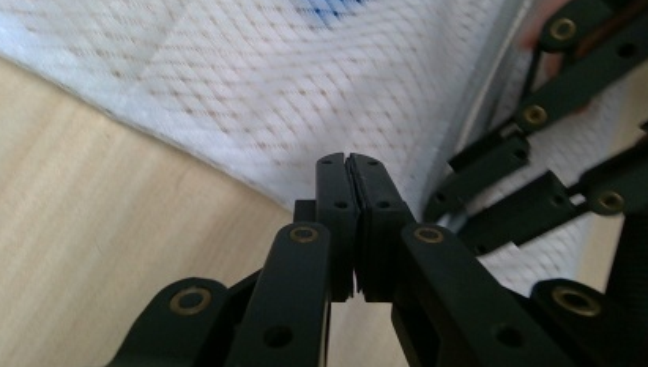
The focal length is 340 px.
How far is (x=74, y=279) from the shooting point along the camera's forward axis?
0.097 metres

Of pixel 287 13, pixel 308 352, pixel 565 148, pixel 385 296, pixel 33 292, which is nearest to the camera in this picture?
pixel 308 352

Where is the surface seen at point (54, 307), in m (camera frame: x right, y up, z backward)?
(-0.075, -0.035, -0.095)

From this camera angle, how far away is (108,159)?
0.103 m

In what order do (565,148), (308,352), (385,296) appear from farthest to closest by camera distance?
(565,148)
(385,296)
(308,352)

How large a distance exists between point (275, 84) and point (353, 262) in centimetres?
7.7

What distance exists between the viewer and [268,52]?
0.394 feet

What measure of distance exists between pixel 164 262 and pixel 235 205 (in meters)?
0.027

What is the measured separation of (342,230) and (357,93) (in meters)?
0.079

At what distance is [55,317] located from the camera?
0.310ft

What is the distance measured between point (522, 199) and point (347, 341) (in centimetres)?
7.2

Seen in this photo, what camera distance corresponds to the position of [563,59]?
95 mm

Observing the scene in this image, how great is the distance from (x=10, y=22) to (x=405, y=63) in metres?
0.128

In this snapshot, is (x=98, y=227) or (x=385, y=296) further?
(x=98, y=227)

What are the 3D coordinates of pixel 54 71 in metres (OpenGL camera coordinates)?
(-0.080, 0.033, -0.101)

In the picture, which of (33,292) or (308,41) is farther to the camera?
(308,41)

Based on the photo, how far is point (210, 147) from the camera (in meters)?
0.108

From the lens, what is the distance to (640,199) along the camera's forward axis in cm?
9.0

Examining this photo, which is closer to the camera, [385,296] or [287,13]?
[385,296]

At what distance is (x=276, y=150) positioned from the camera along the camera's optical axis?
0.113 metres

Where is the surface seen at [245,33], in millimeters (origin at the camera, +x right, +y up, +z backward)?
(-28, 52, -119)

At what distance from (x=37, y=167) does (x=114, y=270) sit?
3.7 centimetres

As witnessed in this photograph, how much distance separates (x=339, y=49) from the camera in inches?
4.99
